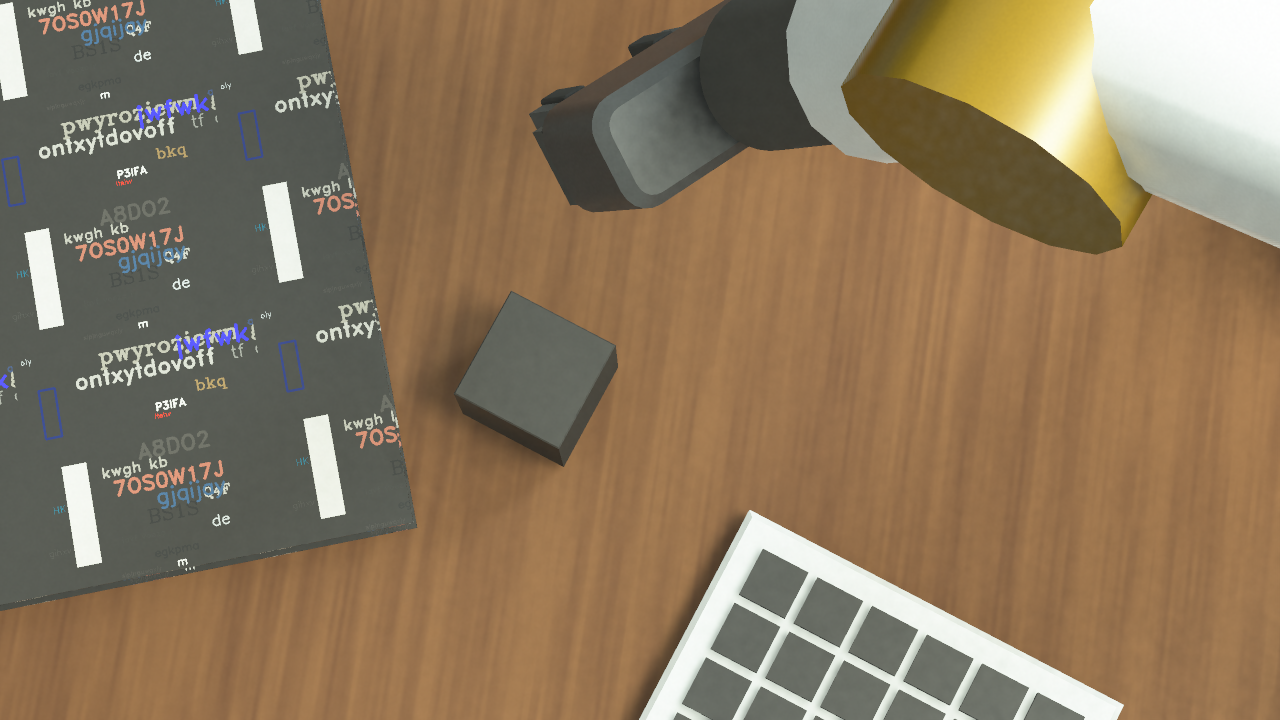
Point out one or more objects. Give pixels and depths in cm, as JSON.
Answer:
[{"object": "block", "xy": [537, 378], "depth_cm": 79.8}]

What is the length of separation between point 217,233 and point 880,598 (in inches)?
9.46

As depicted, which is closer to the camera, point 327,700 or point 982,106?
point 982,106

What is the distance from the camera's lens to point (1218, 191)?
504 mm

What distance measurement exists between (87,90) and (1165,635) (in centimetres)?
38.6

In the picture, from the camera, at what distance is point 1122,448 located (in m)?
0.829

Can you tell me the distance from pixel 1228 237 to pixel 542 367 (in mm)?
228

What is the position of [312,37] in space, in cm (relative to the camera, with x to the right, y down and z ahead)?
(-10.6, -10.5, 84.5)

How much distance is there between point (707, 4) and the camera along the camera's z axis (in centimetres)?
85.9

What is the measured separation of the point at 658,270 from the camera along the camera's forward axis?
0.842 metres

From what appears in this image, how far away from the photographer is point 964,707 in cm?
79.7

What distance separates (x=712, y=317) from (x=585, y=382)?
0.200 feet

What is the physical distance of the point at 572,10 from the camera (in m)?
0.859

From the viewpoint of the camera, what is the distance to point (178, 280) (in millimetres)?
830

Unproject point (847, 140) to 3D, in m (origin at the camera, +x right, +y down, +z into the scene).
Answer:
(0.048, -0.051, 0.600)

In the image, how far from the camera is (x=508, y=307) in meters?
0.803

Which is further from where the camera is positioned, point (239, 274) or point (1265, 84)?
point (239, 274)
